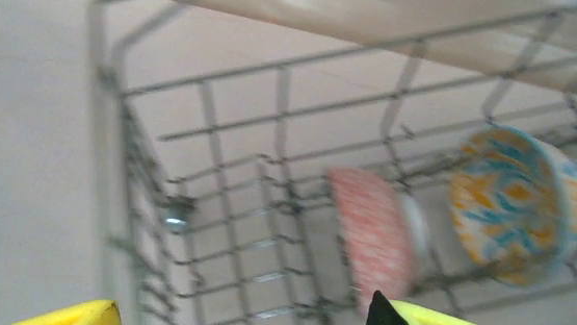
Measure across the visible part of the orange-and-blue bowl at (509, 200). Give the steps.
Real size ≈ 11.8 cm
Edge pixels: (512, 127), (512, 285)
Size in the image = 285 − 127 = 158 px
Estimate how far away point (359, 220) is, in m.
0.258
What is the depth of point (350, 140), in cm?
45.5
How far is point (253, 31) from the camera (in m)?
0.547
